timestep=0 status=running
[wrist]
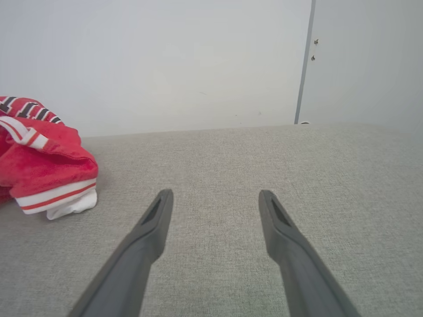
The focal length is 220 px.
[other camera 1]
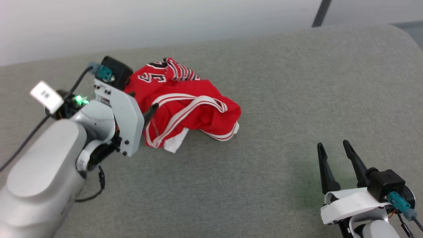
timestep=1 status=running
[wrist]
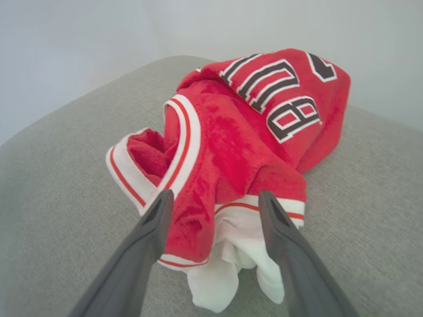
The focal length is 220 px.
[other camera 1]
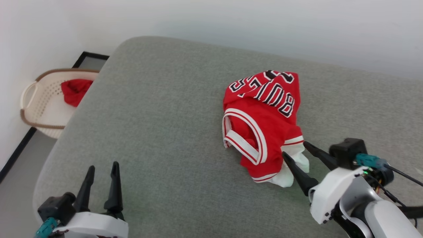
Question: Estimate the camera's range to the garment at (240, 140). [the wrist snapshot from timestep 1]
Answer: Roughly 15.6 centimetres.

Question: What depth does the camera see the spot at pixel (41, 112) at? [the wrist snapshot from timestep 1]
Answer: Roughly 76.5 centimetres.

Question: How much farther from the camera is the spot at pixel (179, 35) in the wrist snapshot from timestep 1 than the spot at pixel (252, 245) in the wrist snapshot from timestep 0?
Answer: 58.4 centimetres.

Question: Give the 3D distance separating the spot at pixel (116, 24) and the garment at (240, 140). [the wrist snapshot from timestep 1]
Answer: Roughly 89.8 centimetres.

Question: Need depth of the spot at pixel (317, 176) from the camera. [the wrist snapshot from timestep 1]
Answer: Roughly 22.8 centimetres.

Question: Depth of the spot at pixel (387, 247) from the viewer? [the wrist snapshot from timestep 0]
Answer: Roughly 18.2 centimetres.

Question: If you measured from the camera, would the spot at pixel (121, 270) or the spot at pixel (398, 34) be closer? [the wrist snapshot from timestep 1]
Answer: The spot at pixel (121, 270).

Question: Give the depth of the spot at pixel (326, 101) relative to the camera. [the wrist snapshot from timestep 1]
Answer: Roughly 18.5 centimetres.

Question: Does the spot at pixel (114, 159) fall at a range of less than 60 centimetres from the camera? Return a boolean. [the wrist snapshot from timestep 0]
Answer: True

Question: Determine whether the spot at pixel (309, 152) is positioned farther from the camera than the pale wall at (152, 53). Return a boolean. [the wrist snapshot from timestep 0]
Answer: False

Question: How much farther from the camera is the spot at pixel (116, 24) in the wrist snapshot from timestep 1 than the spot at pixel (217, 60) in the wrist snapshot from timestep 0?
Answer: 28.7 centimetres.

